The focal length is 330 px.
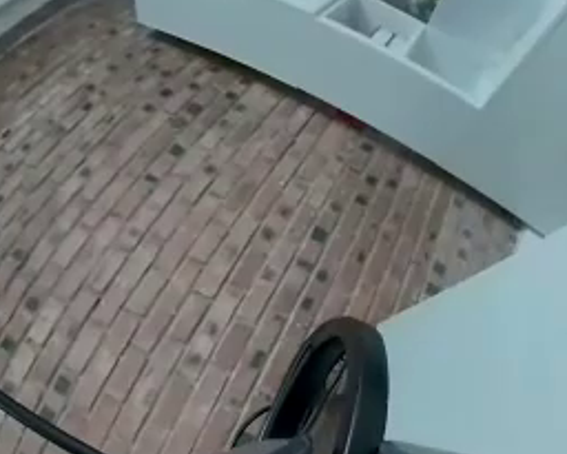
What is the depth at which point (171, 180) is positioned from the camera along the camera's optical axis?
2.929 feet

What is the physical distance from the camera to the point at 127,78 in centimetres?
105.3

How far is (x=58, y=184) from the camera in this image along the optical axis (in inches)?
33.38

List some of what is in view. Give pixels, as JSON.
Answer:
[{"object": "ring", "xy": [337, 406]}]

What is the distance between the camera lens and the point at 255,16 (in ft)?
2.965

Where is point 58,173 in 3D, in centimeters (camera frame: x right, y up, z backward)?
(-60.9, 15.7, -86.3)

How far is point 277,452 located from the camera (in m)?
0.087

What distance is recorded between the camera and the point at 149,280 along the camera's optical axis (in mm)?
761

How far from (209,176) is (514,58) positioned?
82.3 cm

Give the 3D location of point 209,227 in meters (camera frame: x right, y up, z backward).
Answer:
(-0.184, 0.002, -0.843)

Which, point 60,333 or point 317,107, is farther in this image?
point 317,107

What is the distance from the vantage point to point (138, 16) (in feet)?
3.564

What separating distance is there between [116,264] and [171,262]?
0.431 feet

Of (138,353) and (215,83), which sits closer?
(138,353)

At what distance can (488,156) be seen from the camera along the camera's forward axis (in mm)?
851

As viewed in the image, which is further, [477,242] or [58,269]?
[477,242]

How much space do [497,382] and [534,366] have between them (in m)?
0.047

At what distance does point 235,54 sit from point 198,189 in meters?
0.473
